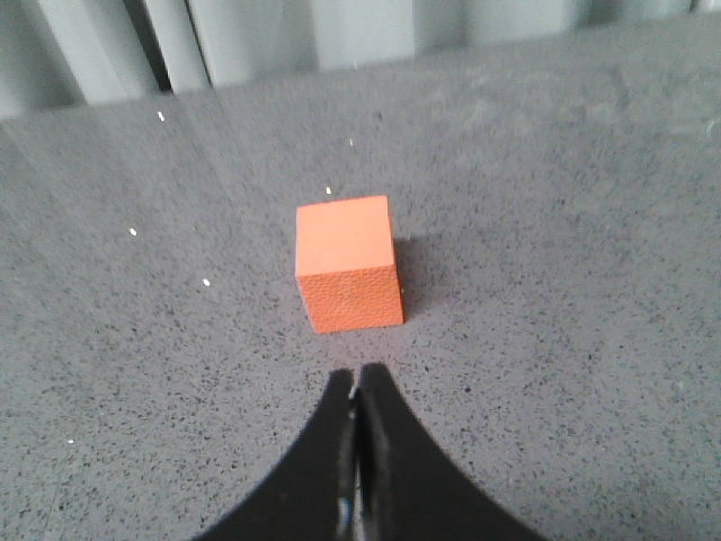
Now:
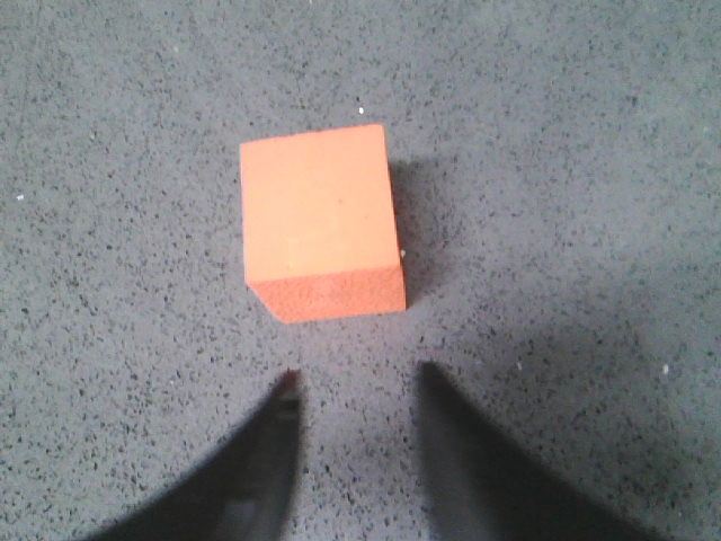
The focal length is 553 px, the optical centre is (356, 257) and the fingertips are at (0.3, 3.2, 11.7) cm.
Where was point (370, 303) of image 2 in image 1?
[377, 311]
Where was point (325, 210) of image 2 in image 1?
[348, 238]
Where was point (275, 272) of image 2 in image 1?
[315, 270]
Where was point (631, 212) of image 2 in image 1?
[562, 263]
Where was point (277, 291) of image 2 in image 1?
[315, 288]
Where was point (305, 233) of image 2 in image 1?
[335, 250]
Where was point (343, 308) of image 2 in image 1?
[358, 315]
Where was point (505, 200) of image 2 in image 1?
[474, 258]
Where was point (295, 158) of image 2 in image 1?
[331, 213]
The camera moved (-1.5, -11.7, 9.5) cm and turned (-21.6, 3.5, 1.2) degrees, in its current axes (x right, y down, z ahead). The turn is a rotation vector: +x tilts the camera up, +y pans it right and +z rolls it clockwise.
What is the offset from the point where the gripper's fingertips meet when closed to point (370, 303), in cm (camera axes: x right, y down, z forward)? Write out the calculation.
In image 1: (377, 311)
Lens distortion: small
Without the rotation = (377, 311) rotated by (21.6, -3.5, -1.2) degrees = (342, 98)
Disparity in y = 98 − 303 = -205 px
Pixels from centre = 98 − 257 = -159 px
Depth = (focal length × move down − pixels from centre × move ahead) ÷ disparity = (553 × (-11.7) − (-159) × 9.5) ÷ (-205) = (-6470.1 − (-1510.5)) ÷ (-205) = -4959.6 ÷ (-205) = 24.2 cm
Right of the camera = (x − centre x) × depth ÷ focal length = (370 − 356) × 24.2 ÷ 553 = 0.6 cm
Down from the camera = (y − centre y) × depth ÷ focal length = (303 − 257) × 24.2 ÷ 553 = 2.0 cm
Offset = (right, down, depth) − fingertips = (0.6, 2.0, 24.2) − (0.3, 3.2, 11.7) = (0.3, -1.2, 12.5) cm
Between the fingers? no
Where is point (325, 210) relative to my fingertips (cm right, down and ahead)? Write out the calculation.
In image 1: (348, 238)
Lens distortion: small
Without the rotation = (348, 238) rotated by (21.6, -3.5, -1.2) degrees = (309, 16)
Disparity in y = 16 − 210 = -194 px
Pixels from centre = 16 − 257 = -241 px
Depth = (focal length × move down − pixels from centre × move ahead) ÷ disparity = (553 × (-11.7) − (-241) × 9.5) ÷ (-194) = (-6470.1 − (-2289.5)) ÷ (-194) = -4180.6 ÷ (-194) = 21.5 cm
Right of the camera = (x − centre x) × depth ÷ focal length = (325 − 356) × 21.5 ÷ 553 = -1.2 cm
Down from the camera = (y − centre y) × depth ÷ focal length = (210 − 257) × 21.5 ÷ 553 = -1.8 cm
Offset = (right, down, depth) − fingertips = (-1.2, -1.8, 21.5) − (0.3, 3.2, 11.7) = (-1.5, -5.0, 9.8) cm
Between the fingers? no
